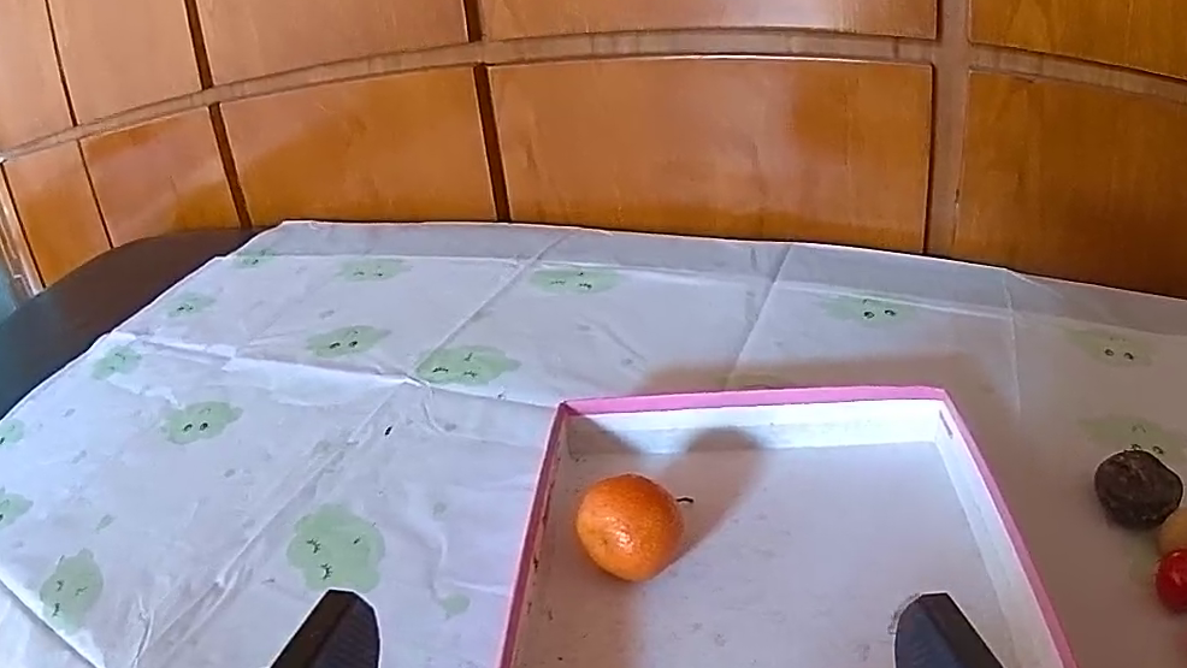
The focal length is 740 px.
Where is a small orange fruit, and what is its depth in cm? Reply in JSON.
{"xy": [624, 522], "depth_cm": 27.1}
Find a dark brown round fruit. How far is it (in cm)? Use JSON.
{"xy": [1138, 490], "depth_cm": 28.2}
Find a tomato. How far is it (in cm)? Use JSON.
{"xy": [1179, 572], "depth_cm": 24.1}
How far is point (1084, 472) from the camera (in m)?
0.322
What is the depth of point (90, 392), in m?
0.478
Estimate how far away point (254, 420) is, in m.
0.418
